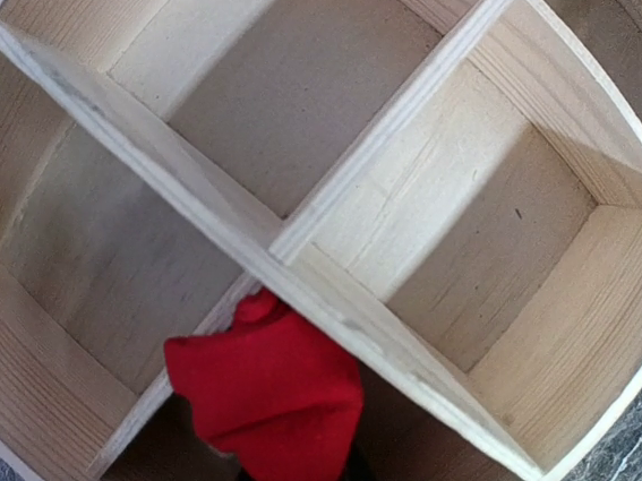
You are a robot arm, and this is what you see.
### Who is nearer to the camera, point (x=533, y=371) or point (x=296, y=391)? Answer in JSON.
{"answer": "point (x=296, y=391)"}

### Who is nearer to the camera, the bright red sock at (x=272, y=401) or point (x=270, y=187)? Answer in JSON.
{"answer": "bright red sock at (x=272, y=401)"}

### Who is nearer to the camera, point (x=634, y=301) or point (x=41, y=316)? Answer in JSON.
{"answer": "point (x=634, y=301)"}

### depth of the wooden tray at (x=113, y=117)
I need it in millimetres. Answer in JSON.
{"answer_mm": 54}

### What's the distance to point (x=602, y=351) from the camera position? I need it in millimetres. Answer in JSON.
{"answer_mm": 71}

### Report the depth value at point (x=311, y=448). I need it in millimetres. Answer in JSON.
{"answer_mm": 64}

